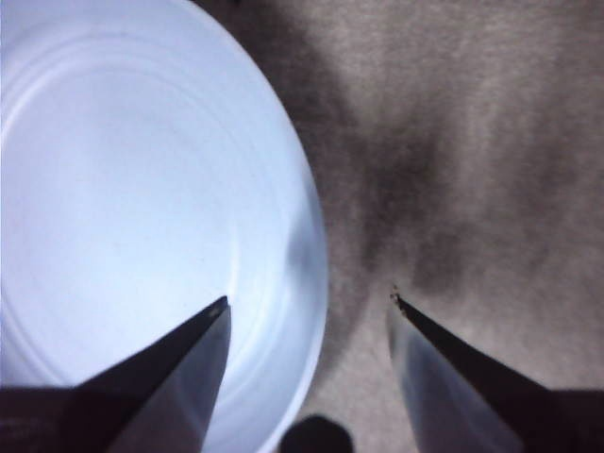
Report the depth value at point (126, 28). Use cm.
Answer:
15.7 cm
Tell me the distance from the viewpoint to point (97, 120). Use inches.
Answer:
7.0 in
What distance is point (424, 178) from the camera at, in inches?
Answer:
5.5 in
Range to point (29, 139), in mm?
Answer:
192 mm
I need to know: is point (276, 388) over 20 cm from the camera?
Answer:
no
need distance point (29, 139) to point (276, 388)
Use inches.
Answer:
6.1 in
